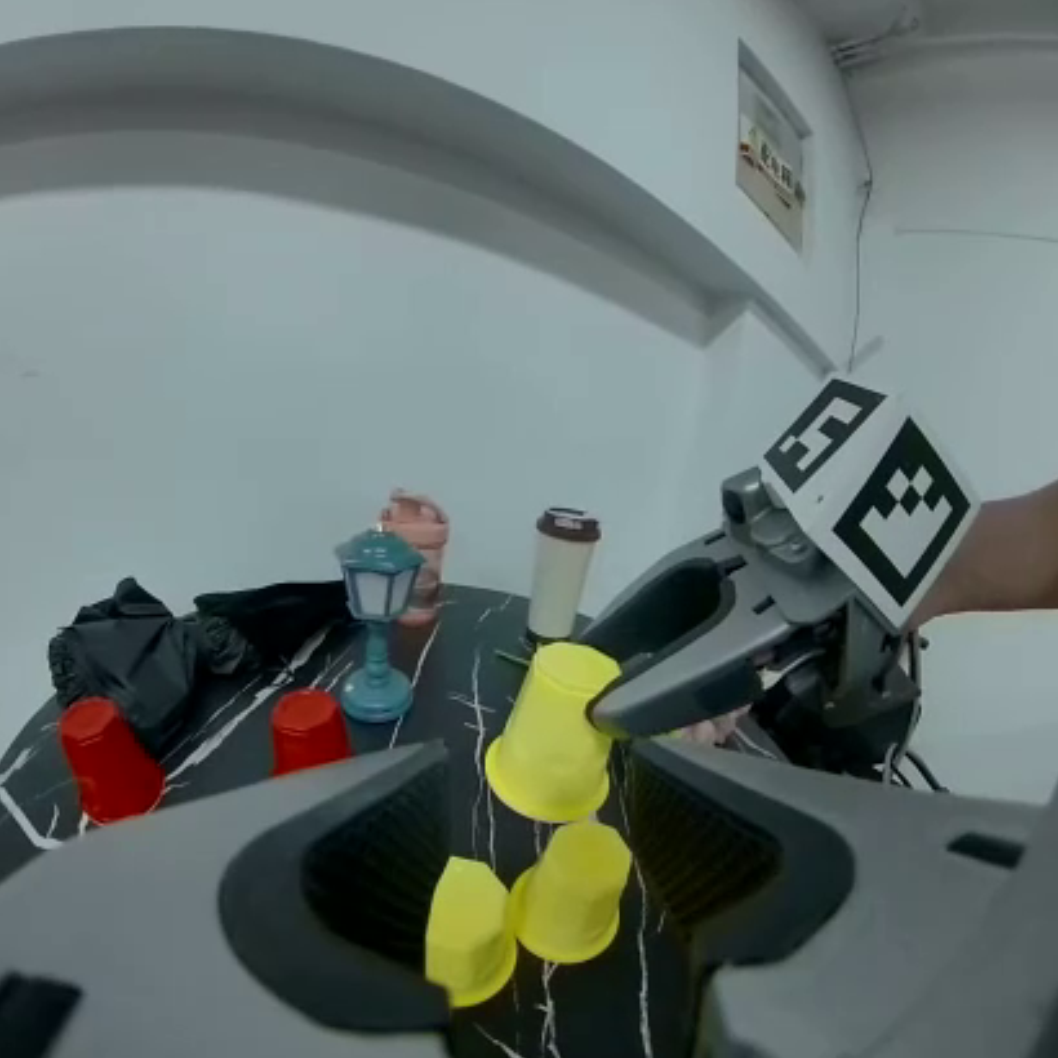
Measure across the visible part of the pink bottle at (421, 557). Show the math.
Actual size ≈ 18.3 cm
Opposite edges: (409, 494), (433, 616)
Size in pixels = √((433 − 409)² + (616 − 494)²) = 124 px
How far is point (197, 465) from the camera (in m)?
0.458
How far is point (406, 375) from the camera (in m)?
0.588
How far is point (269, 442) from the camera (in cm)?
50.8
